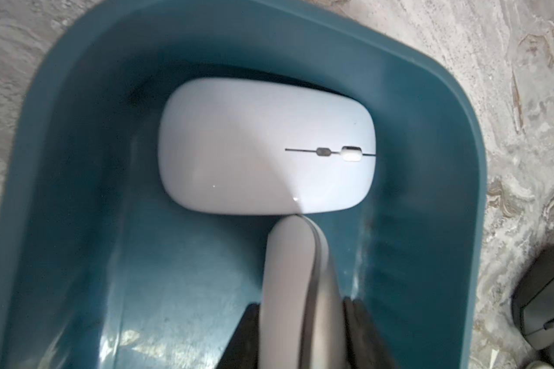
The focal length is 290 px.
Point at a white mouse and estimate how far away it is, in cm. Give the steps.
Position in the image: (265, 149)
Endpoints: (158, 143), (375, 152)
Apparent size = sqrt((375 - 158)^2 + (152 - 143)^2) = 217 px
Physical size: about 10.4 cm
Distance = focal length * physical size / apparent size = 290 * 10.4 / 217 = 13.9 cm
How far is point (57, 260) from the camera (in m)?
0.086
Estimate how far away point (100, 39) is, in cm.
7.3
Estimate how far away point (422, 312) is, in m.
0.146
